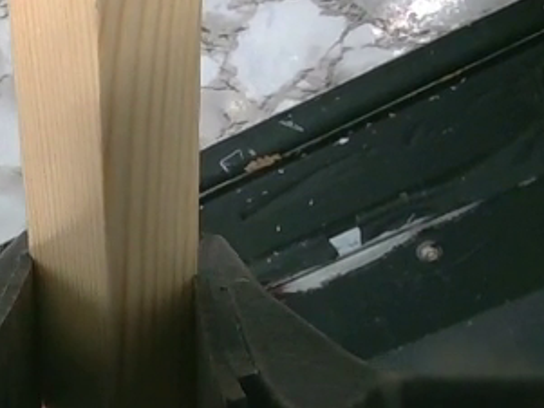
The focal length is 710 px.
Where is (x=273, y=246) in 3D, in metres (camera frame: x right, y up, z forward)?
(0.000, -0.022, 0.386)

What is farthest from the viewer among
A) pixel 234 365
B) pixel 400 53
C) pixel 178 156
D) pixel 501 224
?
pixel 501 224

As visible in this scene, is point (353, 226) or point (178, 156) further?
point (353, 226)

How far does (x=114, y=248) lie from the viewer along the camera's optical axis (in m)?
0.103

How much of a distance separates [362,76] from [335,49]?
0.065 feet

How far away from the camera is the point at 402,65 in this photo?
1.155 ft

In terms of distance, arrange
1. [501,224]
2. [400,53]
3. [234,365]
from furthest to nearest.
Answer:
[501,224]
[400,53]
[234,365]

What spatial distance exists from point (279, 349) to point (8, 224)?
32.0 cm

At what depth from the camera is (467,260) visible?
0.390m

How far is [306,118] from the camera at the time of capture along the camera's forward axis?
0.361m

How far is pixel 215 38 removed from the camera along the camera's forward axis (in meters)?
0.341

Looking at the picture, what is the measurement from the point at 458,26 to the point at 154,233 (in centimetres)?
27.4

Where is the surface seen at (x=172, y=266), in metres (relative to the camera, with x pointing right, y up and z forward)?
(-0.016, -0.010, 0.114)

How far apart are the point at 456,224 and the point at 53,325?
29.6 centimetres

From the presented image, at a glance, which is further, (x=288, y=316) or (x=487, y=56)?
(x=487, y=56)

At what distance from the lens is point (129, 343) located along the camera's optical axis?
11.2 cm

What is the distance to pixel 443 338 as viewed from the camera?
408 millimetres

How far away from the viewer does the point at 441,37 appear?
1.140 ft

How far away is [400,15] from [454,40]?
0.095ft

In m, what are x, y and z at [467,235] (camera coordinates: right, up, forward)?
(0.098, -0.016, 0.384)

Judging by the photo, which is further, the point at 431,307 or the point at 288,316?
the point at 431,307

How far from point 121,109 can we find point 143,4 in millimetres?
14

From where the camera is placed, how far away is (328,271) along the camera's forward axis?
38.8 centimetres
